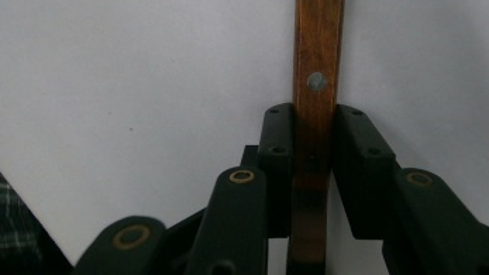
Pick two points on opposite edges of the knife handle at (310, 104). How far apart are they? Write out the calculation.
Physical size ≈ 1.1 cm
Opposite edges: (293, 104), (334, 106)
Size in the image = √((334 − 293)² + (106 − 104)²) = 41 px
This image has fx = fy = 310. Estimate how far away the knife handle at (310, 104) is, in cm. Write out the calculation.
Depth = focal length × physical size / size in the image = 310 × 1.1 / 41 = 8.3 cm
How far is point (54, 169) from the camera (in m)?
0.110
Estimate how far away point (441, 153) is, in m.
0.106
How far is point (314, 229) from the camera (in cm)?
9.3
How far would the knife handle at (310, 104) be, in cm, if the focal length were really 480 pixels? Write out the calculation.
Depth = focal length × physical size / size in the image = 480 × 1.1 / 41 = 12.9 cm
